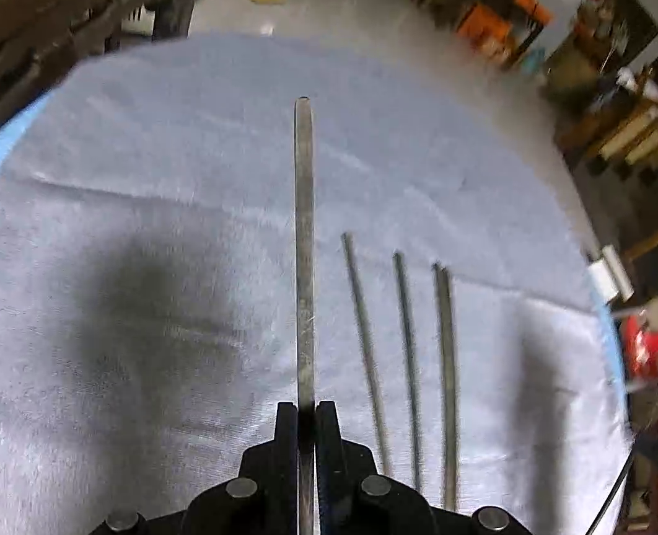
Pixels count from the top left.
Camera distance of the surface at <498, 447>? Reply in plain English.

The surface at <498, 447> is at a depth of 28.3 cm.

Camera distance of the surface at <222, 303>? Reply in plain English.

The surface at <222, 303> is at a depth of 24.8 cm.

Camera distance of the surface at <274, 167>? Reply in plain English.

The surface at <274, 167> is at a depth of 33.1 cm.

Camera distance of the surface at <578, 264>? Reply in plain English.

The surface at <578, 264> is at a depth of 50.7 cm.

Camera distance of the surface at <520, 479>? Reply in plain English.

The surface at <520, 479> is at a depth of 27.6 cm.

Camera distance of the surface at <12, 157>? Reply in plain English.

The surface at <12, 157> is at a depth of 22.7 cm.

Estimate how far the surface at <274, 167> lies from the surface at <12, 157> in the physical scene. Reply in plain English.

The real-world distance between the surface at <12, 157> and the surface at <274, 167> is approximately 23.7 cm.

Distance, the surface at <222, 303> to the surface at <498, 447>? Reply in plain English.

distance from the surface at <222, 303> to the surface at <498, 447> is roughly 26.0 cm

